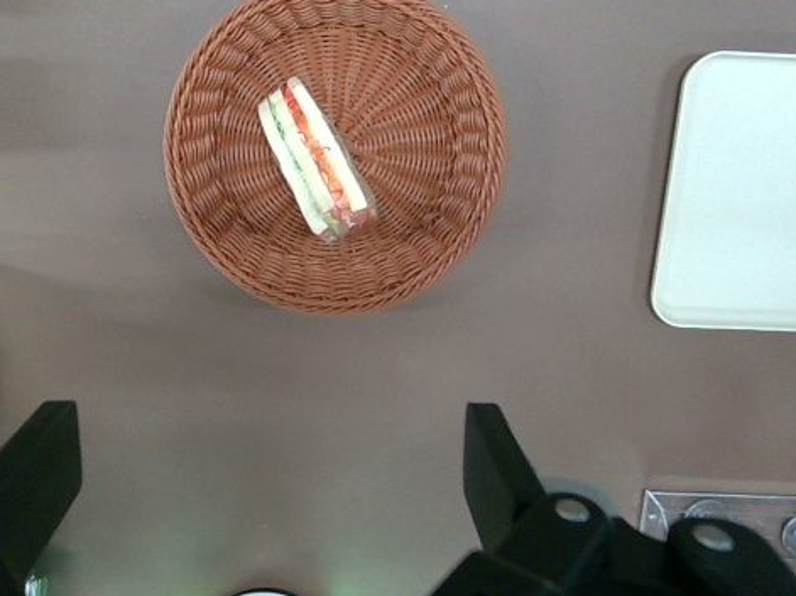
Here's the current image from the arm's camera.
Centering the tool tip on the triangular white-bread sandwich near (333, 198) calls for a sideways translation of 2 centimetres to the right.
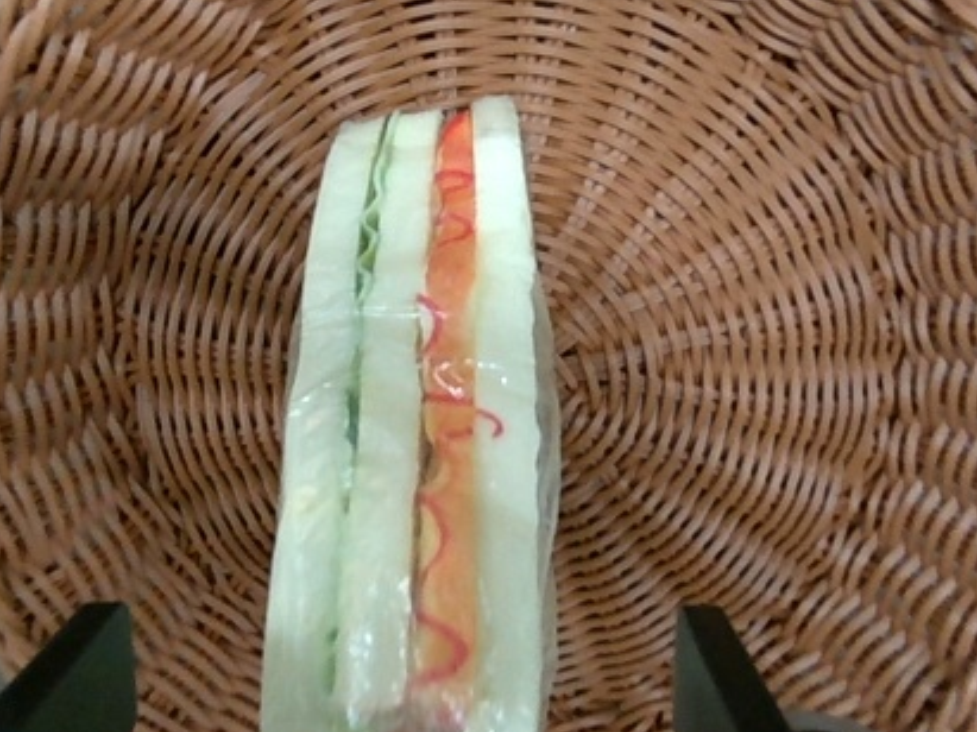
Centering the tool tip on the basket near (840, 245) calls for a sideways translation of 11 centimetres to the right.
